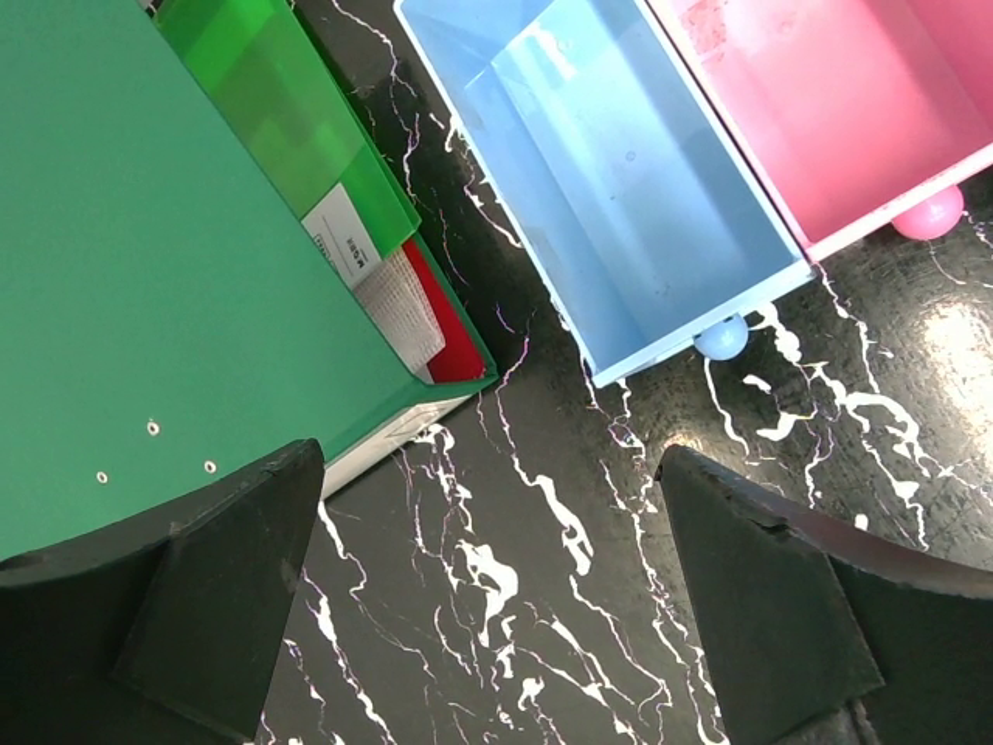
Depth-wise, along the approach, the small pale round knob at (936, 216) lies in front of the fingers by eight centimetres.
Right now, the end light blue bin at (649, 228) is fifteen centimetres from the gripper tips.
The lateral correction needed for the pink bin at (854, 101) is to the right.
Projected onto the approach axis, the distance from the fingertips to the pink bin at (854, 101) comes to fourteen centimetres.
For alignment with the small pale round knob at (936, 216), the direction of travel is right.
